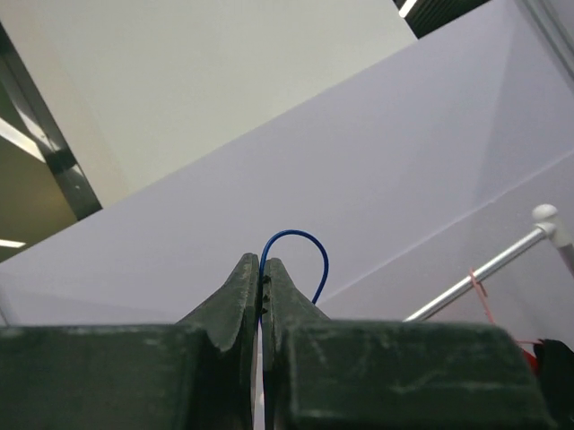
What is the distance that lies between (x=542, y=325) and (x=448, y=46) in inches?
23.49

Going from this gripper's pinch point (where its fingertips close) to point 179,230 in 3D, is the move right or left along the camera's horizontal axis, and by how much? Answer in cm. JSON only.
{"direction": "left", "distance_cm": 19.0}

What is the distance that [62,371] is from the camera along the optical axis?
0.031m

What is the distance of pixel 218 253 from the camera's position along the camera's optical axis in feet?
2.365

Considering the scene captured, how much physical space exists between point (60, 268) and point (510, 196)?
34.79 inches

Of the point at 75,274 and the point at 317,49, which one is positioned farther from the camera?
the point at 317,49

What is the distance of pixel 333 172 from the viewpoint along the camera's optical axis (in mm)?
769

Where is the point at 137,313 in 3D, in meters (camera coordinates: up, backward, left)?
(-0.179, -0.688, 0.272)

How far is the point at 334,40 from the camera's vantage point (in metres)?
0.886

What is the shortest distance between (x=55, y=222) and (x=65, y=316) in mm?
322

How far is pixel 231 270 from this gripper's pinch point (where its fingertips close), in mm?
585

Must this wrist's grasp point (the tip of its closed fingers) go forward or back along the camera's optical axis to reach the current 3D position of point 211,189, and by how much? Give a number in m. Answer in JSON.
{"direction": "forward", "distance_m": 0.585}

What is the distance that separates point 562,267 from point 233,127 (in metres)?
0.726

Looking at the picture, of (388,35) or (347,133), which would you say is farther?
(388,35)

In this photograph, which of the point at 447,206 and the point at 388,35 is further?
the point at 388,35

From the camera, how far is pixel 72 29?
80.7cm

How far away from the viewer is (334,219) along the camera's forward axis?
75.7 cm

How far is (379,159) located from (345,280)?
25.2cm

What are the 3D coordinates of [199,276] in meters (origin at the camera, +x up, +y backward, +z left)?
(-0.114, -0.711, 0.163)

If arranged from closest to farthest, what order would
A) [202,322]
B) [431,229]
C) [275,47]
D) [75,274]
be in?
[202,322]
[75,274]
[431,229]
[275,47]

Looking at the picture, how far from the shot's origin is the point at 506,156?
819mm

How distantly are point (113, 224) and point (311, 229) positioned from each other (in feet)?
1.219

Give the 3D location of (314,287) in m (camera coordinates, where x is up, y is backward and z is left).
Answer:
(-0.136, -0.735, -0.051)

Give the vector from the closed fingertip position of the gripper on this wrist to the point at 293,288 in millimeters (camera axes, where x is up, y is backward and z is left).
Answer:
(-1, 43, -13)

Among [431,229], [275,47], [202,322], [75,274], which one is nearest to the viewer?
[202,322]

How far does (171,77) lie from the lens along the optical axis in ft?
2.704

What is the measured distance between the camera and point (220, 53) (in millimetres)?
846
